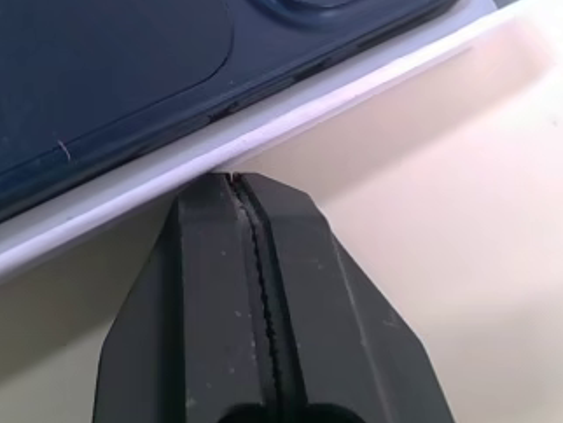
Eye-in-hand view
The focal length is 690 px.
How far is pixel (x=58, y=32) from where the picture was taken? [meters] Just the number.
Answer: 0.079
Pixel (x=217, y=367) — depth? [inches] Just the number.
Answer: 2.4
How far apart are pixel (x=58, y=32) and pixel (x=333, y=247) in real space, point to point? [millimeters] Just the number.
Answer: 41
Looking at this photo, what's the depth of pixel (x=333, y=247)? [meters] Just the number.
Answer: 0.075
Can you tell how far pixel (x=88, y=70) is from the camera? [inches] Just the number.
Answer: 3.1
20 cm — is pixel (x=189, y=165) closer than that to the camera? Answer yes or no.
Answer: yes
